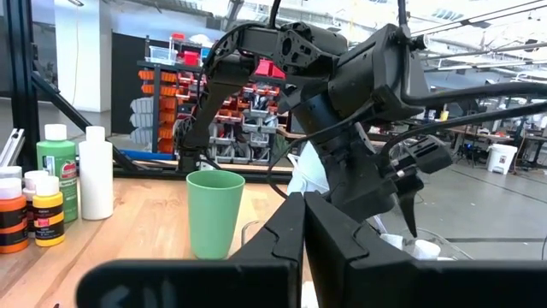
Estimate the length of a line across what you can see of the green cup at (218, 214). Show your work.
True size ≈ 6.8 cm
Opposite edges: (189, 214), (237, 214)
Apparent size = 237 − 189 = 48 px
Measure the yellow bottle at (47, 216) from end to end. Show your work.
True size ≈ 10.2 cm
Opposite edges: (46, 176), (49, 246)
Apparent size = √((49 − 46)² + (246 − 176)²) = 70 px
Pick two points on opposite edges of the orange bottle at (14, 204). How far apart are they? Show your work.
True size ≈ 10.2 cm
Opposite edges: (14, 178), (14, 251)
Apparent size = 251 − 178 = 73 px
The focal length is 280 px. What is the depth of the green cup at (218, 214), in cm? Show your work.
Depth = focal length × true size / apparent size = 280 × 6.8 / 48 = 39.7 cm
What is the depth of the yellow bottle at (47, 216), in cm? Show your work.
Depth = focal length × true size / apparent size = 280 × 10.2 / 70 = 40.8 cm
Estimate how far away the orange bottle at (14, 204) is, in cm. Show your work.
Depth = focal length × true size / apparent size = 280 × 10.2 / 73 = 39.1 cm
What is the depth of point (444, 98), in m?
0.219
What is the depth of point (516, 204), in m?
3.484
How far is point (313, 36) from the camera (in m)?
0.301
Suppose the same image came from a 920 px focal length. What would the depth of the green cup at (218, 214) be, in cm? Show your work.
Depth = focal length × true size / apparent size = 920 × 6.8 / 48 = 130.3 cm
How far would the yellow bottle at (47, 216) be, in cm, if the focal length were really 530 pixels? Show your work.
Depth = focal length × true size / apparent size = 530 × 10.2 / 70 = 77.2 cm
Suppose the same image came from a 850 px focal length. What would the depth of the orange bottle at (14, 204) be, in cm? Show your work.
Depth = focal length × true size / apparent size = 850 × 10.2 / 73 = 118.8 cm
